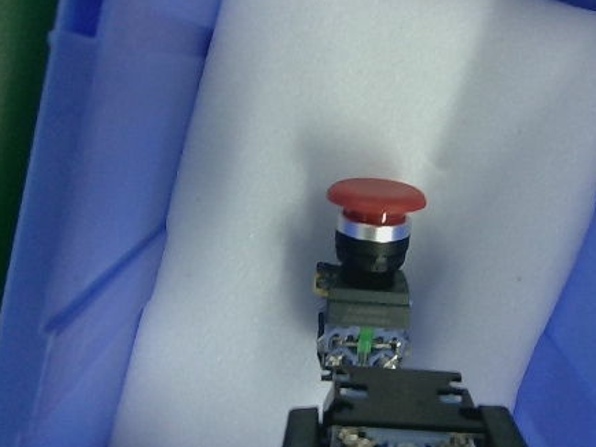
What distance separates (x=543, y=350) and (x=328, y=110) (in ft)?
0.459

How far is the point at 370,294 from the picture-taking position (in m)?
0.243

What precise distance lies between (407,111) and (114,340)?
14.5cm

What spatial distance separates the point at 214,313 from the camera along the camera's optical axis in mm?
280

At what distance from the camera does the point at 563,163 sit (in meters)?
0.260

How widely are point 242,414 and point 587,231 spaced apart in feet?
0.563

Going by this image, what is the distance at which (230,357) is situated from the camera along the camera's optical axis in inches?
11.20

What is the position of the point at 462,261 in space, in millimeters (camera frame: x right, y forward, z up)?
(71, 272, -16)

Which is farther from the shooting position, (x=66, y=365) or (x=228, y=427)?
(x=228, y=427)

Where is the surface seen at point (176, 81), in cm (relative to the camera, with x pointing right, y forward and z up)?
(-4.2, 22.5, 4.9)

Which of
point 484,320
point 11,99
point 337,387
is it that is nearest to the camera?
point 337,387

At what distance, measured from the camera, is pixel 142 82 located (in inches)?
7.42

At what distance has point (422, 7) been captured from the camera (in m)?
0.249

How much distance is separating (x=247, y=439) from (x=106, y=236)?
138mm

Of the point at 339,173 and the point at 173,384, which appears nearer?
the point at 339,173

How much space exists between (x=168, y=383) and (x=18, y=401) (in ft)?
0.378

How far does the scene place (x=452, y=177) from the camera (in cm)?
26.4

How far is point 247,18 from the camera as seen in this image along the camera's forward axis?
25.2 cm

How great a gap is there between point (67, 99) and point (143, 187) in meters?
0.069

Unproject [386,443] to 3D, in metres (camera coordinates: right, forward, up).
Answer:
(0.020, 0.142, -0.049)

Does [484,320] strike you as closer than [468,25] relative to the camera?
No

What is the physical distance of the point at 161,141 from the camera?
228 mm

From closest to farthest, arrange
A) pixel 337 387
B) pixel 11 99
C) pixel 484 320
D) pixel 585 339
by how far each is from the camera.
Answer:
pixel 337 387 → pixel 11 99 → pixel 585 339 → pixel 484 320
